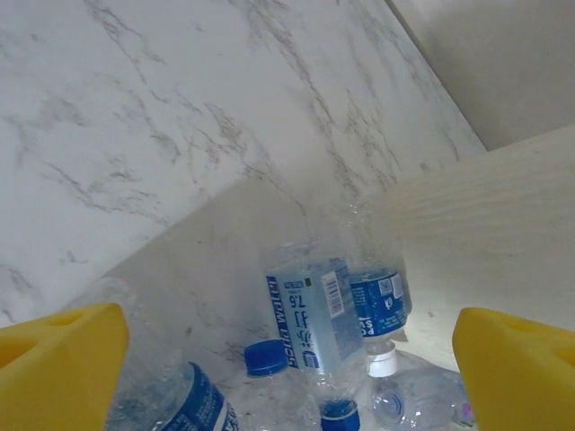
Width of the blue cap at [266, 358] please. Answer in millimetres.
~29mm
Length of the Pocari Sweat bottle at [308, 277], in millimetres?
~134mm
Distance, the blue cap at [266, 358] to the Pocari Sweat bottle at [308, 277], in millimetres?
~65mm
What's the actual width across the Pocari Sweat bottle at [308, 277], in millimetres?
~62mm
